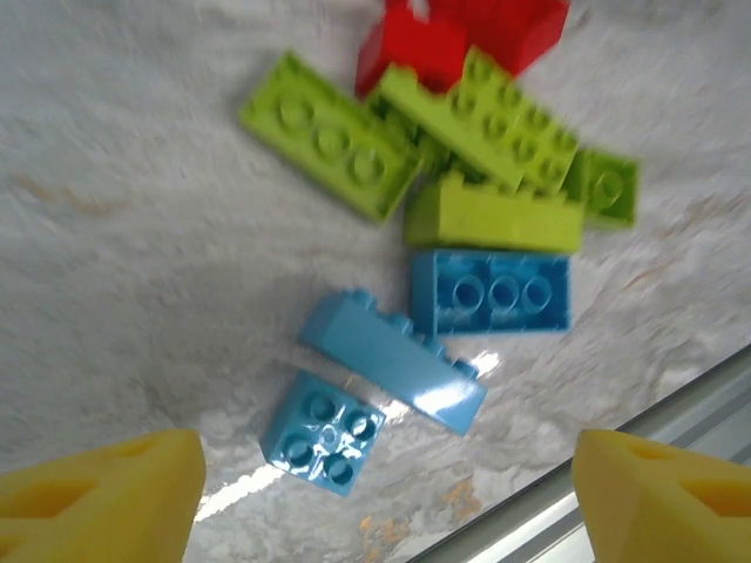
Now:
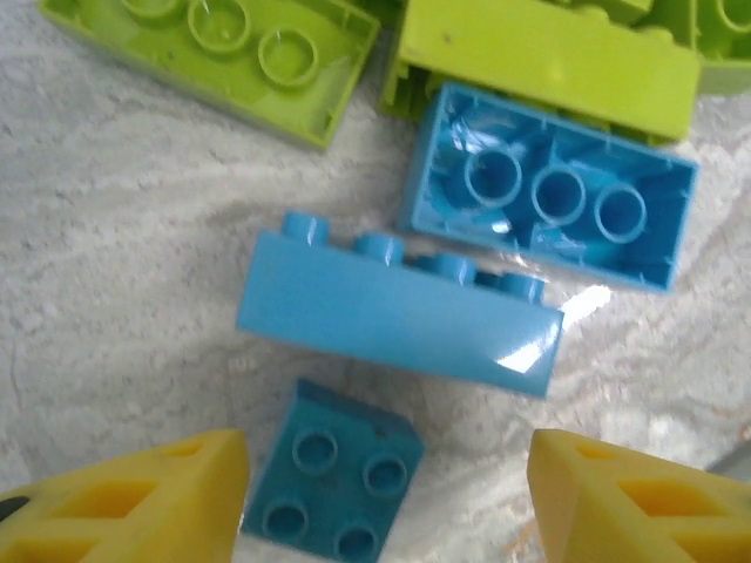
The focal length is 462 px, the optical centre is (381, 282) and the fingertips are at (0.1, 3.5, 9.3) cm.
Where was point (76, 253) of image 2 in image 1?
[209, 261]
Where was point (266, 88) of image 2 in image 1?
[351, 182]
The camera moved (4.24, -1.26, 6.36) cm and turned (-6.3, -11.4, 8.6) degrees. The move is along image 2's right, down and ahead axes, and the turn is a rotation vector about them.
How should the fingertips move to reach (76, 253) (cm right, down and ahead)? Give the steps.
Match in image 1: (209, 261)
Lens distortion: small
Without the rotation = (209, 261) rotated by (6.3, 11.4, -8.6) degrees = (302, 230)
Shift in x = 302 - 76 = 226 px
Pixels from centre = 302 - 381 = -79 px
Depth = (focal length * move right - pixels from centre * move ahead) / shift = (462 * 4.24 - (-79) * 6.36) / 226 = (1958.88 - (-502.44)) / 226 = 2461.32 / 226 = 10.9 cm
Right of the camera = (x - centre x) * depth / focal length = (76 - 381) * 10.9 / 462 = -7.2 cm
Down from the camera = (y - centre y) * depth / focal length = (253 - 282) * 10.9 / 462 = -0.7 cm
Offset = (right, down, depth) - fingertips = (-7.2, -0.7, 10.9) - (0.1, 3.5, 9.3) = (-7.3, -4.2, 1.6) cm
Between the fingers? no
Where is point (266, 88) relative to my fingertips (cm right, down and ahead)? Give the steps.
Match in image 1: (351, 182)
Lens distortion: small
Without the rotation = (351, 182) rotated by (6.3, 11.4, -8.6) degrees = (424, 126)
Shift in x = 424 - 266 = 158 px
Pixels from centre = 424 - 381 = 43 px
Depth = (focal length * move right - pixels from centre * move ahead) / shift = (462 * 4.24 - 43 * 6.36) / 158 = (1958.88 - 273.48) / 158 = 1685.4 / 158 = 10.7 cm
Right of the camera = (x - centre x) * depth / focal length = (266 - 381) * 10.7 / 462 = -2.7 cm
Down from the camera = (y - centre y) * depth / focal length = (88 - 282) * 10.7 / 462 = -4.5 cm
Offset = (right, down, depth) - fingertips = (-2.7, -4.5, 10.7) - (0.1, 3.5, 9.3) = (-2.8, -8.0, 1.4) cm
Between the fingers? no
